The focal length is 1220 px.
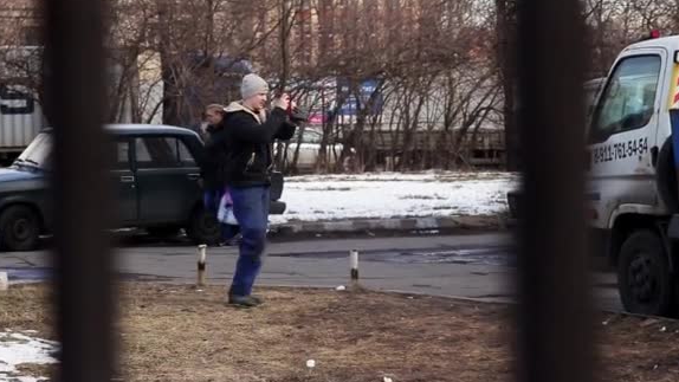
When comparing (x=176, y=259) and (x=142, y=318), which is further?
(x=176, y=259)

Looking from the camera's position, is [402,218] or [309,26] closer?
[402,218]

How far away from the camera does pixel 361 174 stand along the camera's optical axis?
28.4 m

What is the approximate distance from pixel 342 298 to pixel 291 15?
15.3m

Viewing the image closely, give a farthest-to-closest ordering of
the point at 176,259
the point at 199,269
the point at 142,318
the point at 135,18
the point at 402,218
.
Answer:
the point at 135,18 > the point at 402,218 > the point at 176,259 > the point at 199,269 > the point at 142,318

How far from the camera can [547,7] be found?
5.63ft

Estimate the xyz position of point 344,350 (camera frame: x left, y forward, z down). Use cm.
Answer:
(-3, 785, 103)

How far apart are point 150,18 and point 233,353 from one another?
1592 centimetres

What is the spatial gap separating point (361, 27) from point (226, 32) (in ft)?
13.8

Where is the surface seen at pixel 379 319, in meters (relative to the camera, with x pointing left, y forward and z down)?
(-0.29, 9.07, 0.96)

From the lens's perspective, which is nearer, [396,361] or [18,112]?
[396,361]

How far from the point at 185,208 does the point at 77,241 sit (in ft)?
49.4

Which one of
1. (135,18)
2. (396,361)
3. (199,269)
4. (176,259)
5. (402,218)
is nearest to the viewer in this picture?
(396,361)

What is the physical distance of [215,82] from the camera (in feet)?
78.5

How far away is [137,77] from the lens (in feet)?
72.9

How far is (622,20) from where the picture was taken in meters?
22.1

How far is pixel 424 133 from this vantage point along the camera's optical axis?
29976 mm

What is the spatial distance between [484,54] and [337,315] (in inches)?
588

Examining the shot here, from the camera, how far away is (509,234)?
6.00 ft

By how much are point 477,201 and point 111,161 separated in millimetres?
18765

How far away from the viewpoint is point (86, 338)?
193 cm

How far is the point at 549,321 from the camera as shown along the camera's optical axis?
1743 mm

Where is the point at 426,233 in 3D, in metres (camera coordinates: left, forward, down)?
(-1.30, 18.27, 0.64)
